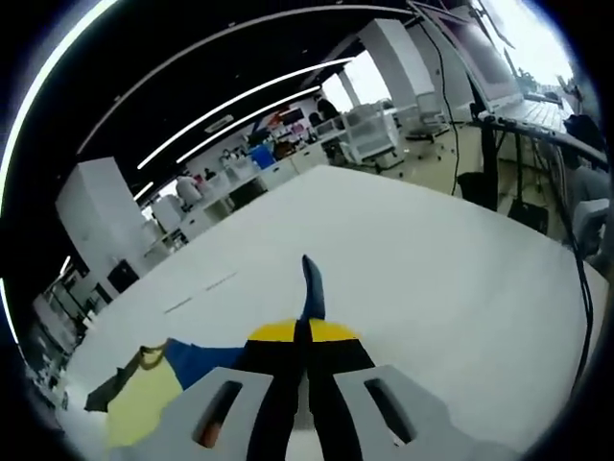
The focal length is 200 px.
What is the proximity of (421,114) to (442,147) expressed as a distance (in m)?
0.583

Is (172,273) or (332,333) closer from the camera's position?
(332,333)

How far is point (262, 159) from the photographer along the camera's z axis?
2.289m

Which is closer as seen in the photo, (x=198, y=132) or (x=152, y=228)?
(x=152, y=228)

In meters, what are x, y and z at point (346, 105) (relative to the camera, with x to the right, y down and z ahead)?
(1.440, -4.147, 5.682)

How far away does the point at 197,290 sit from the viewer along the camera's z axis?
1.564 ft

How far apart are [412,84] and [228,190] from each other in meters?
3.451

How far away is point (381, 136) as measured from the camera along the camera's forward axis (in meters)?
1.779

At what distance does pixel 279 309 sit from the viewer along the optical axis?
0.294 metres

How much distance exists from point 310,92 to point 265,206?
6.855m

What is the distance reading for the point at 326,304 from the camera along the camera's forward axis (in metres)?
0.261

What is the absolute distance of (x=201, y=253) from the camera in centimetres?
71.6

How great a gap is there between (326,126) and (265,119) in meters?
4.102

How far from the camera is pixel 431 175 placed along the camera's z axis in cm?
184.1

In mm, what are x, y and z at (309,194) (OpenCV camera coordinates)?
(21, -123, 680)

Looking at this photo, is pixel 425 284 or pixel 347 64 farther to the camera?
pixel 347 64

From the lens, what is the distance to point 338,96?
5.705m

